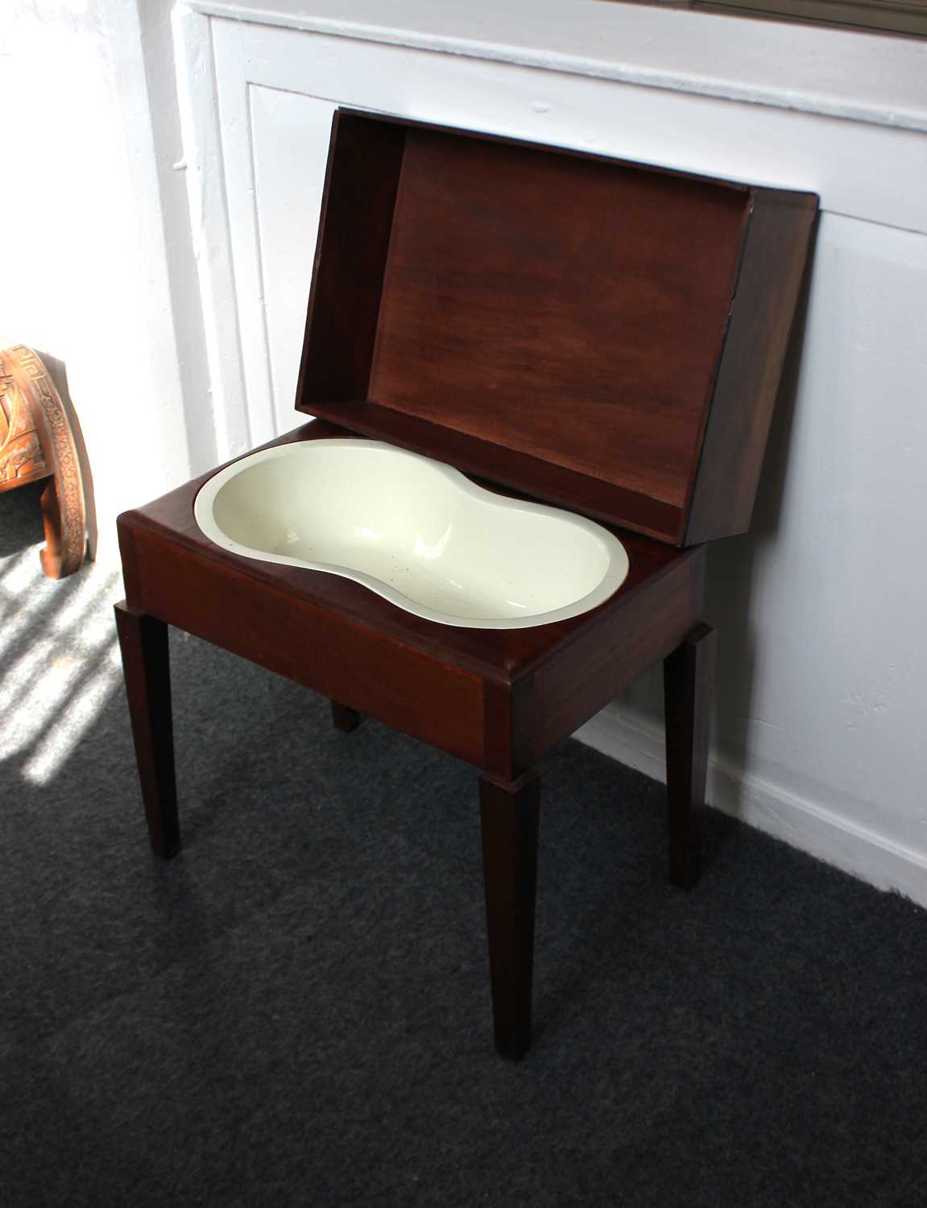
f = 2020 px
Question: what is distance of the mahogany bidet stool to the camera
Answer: Approximately 2.25 m.

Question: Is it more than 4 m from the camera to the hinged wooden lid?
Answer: No.

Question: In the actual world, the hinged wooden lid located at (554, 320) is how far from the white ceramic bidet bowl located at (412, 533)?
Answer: Approximately 0.30 m.

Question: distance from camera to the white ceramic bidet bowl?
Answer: Approximately 2.33 m.

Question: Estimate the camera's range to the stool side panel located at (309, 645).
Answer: Approximately 2.07 m.

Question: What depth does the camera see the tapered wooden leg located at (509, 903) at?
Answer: Approximately 2.05 m.

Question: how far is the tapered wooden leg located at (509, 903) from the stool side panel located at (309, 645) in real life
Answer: Approximately 0.33 m.

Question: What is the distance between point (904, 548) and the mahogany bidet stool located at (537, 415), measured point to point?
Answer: Approximately 0.43 m.

